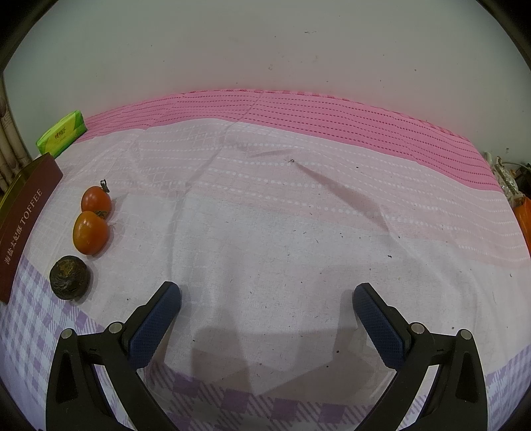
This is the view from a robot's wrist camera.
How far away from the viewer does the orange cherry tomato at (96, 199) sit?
around 12.8 centimeters

